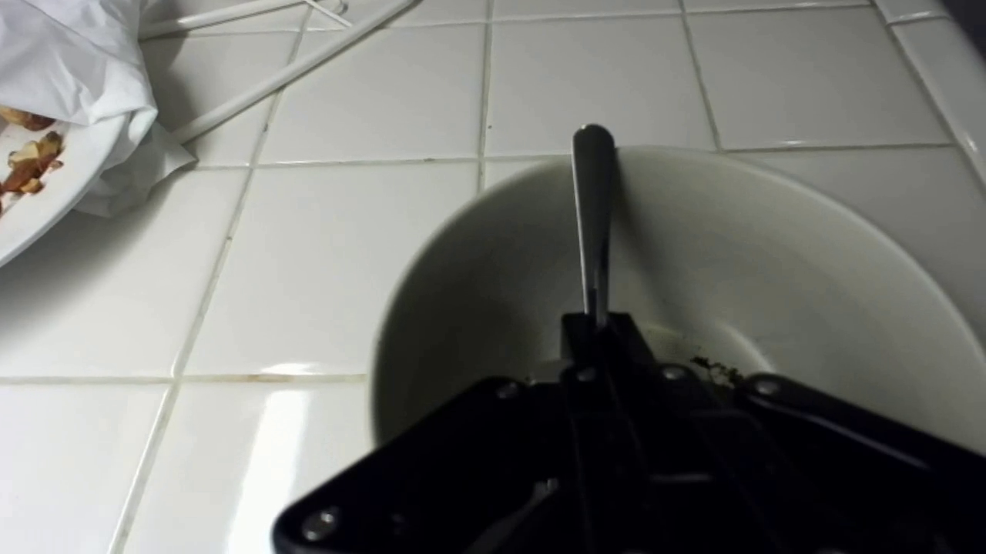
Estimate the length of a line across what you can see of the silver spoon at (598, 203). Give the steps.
True size ≈ 5.7 cm
Opposite edges: (591, 124), (608, 311)
Size in pixels = √((608 − 591)² + (311 − 124)²) = 188 px
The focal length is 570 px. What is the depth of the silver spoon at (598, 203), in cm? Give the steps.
Distance = focal length × true size / size in pixels = 570 × 5.7 / 188 = 17.3 cm
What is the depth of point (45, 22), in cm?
23.9
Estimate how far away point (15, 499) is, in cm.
19.6
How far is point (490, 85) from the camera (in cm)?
30.0
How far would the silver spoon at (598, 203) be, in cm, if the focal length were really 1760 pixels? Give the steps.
Distance = focal length × true size / size in pixels = 1760 × 5.7 / 188 = 53.4 cm
